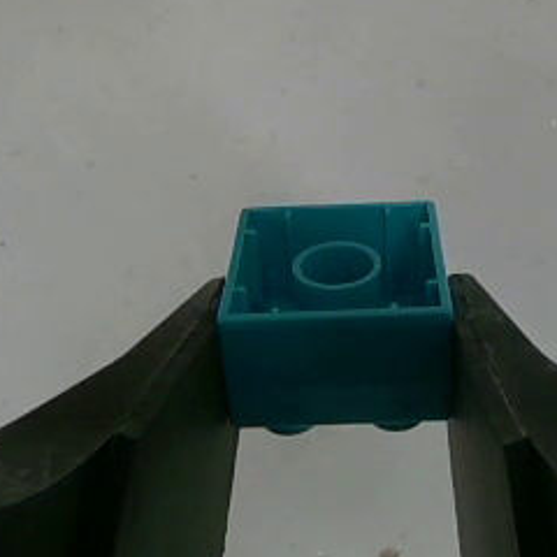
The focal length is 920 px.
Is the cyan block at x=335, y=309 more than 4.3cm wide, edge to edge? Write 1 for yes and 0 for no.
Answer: 0
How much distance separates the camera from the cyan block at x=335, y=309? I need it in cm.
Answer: about 13.3cm
